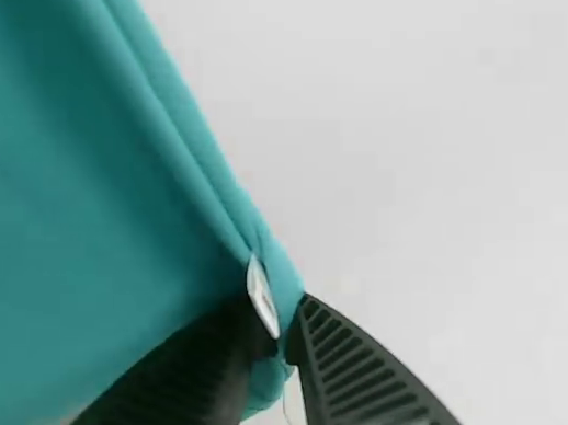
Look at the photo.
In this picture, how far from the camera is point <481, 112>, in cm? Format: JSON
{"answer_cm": 38.6}
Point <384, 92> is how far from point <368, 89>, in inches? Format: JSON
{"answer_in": 0.5}
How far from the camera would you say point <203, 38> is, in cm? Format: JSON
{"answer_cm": 43.7}
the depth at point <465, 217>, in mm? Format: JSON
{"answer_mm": 381}
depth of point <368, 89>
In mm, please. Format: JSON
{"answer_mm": 403}
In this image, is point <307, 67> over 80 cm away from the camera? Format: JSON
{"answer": false}
